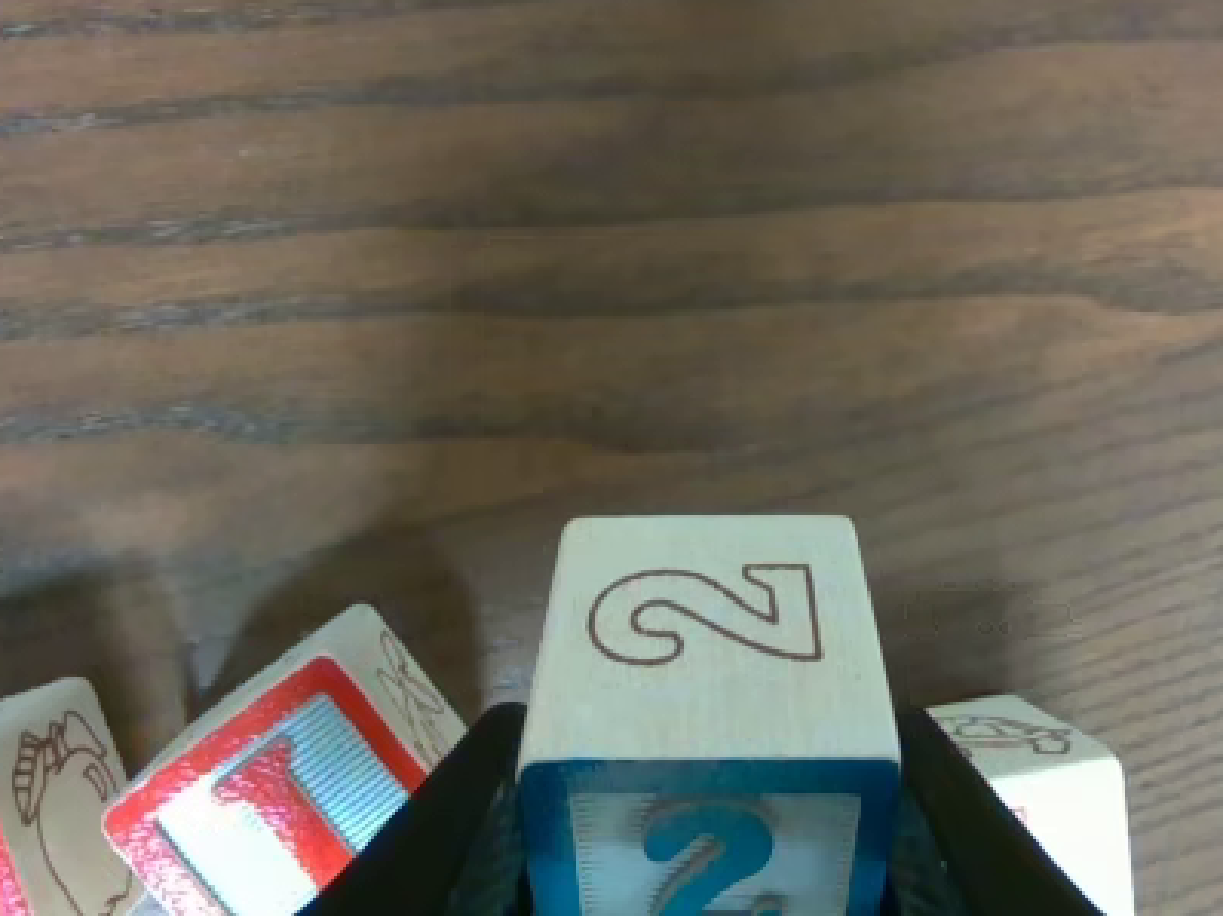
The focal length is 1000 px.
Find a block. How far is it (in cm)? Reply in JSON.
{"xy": [712, 742], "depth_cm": 7.7}
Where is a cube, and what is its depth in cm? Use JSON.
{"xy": [283, 776], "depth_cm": 10.7}
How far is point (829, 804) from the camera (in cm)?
7.8
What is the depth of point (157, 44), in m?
0.135
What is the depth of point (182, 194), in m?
0.135
